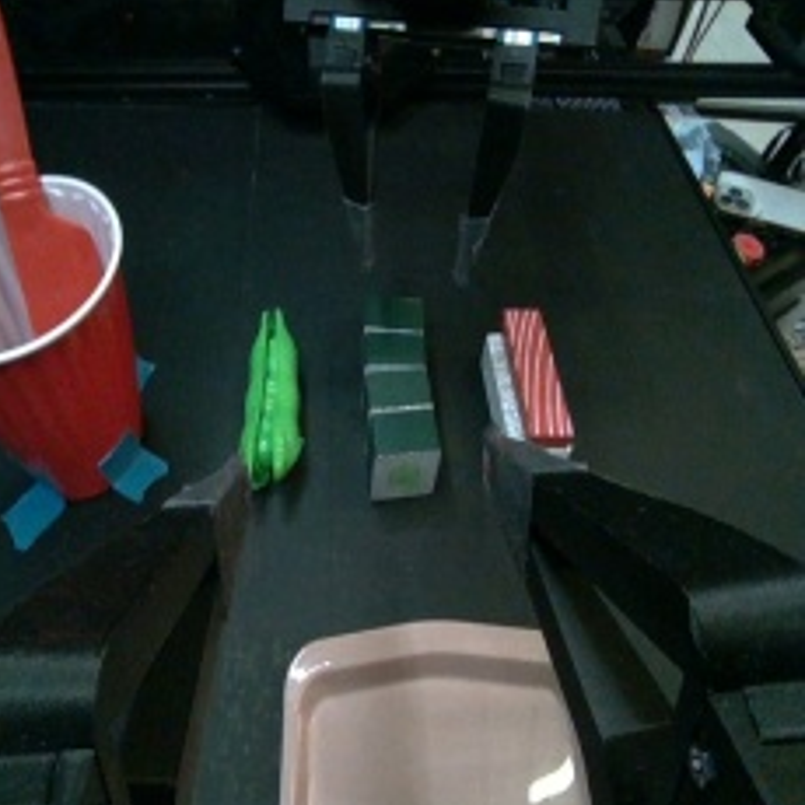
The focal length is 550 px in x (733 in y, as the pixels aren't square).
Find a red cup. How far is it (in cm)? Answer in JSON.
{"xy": [61, 400], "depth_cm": 27.3}
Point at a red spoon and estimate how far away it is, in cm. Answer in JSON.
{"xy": [57, 260], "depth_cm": 31.2}
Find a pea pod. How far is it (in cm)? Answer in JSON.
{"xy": [271, 442], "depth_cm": 33.5}
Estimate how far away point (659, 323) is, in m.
0.42
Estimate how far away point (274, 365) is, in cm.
36.2
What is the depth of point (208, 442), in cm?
36.0
